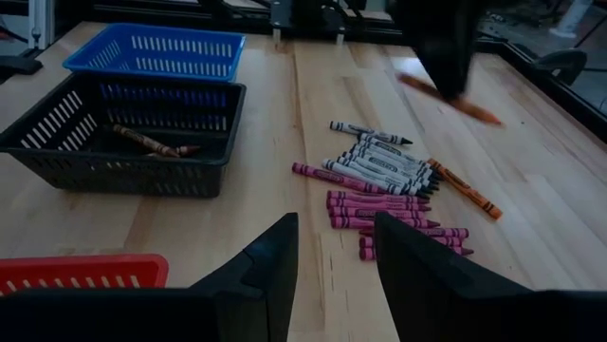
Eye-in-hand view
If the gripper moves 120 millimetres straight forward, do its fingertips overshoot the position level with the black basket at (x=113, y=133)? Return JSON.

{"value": false}

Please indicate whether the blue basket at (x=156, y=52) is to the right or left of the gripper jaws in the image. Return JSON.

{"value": "left"}

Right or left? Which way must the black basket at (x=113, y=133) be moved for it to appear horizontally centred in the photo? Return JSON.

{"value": "right"}

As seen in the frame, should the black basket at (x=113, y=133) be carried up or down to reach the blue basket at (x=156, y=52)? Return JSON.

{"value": "up"}

